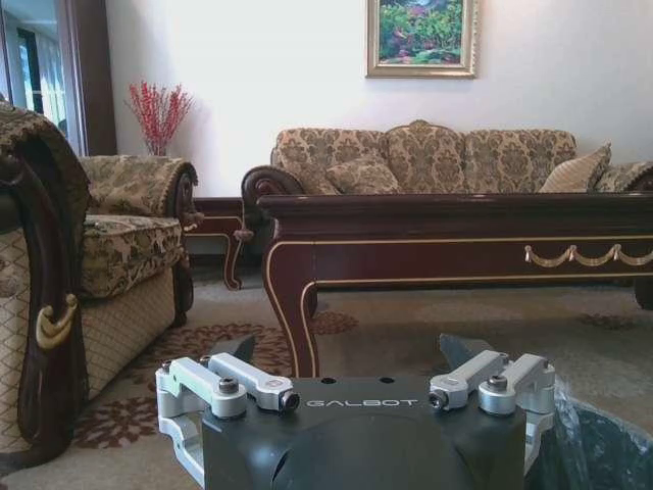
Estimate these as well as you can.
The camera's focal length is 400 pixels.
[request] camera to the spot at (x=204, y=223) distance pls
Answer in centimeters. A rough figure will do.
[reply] That's 212 centimeters.
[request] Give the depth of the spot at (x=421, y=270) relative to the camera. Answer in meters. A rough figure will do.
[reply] Maybe 0.94 meters.
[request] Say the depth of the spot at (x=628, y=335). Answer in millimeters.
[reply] Its depth is about 1422 millimeters.
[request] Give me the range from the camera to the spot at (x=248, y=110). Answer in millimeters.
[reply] It's roughly 2864 millimeters from the lens.
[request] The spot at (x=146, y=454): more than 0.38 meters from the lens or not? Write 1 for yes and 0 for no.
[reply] 1
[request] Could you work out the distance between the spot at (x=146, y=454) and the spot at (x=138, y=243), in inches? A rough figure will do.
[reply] Roughly 20 inches.
